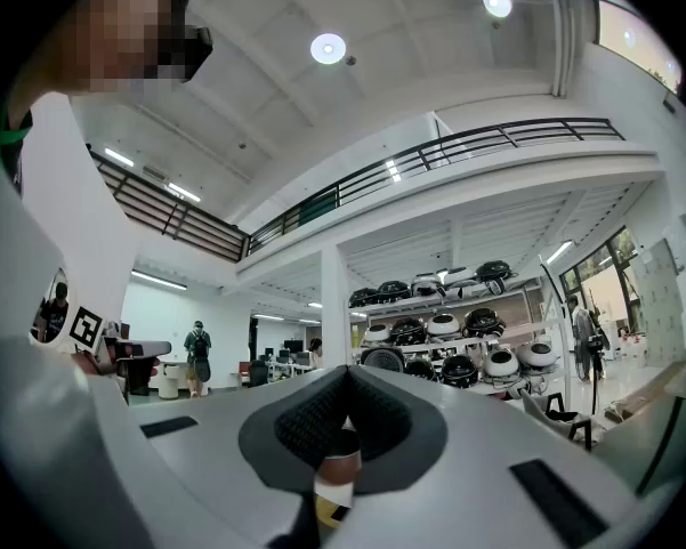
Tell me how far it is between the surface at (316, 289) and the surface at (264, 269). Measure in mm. My estimate is 1843 mm.
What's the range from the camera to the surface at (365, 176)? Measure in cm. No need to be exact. 253 cm from the camera.
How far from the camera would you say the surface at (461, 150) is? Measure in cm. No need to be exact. It's roughly 179 cm from the lens.
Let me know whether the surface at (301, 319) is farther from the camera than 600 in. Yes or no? no
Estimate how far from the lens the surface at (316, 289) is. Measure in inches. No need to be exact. It's roughly 177 in from the lens.
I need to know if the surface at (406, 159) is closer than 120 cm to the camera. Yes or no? no
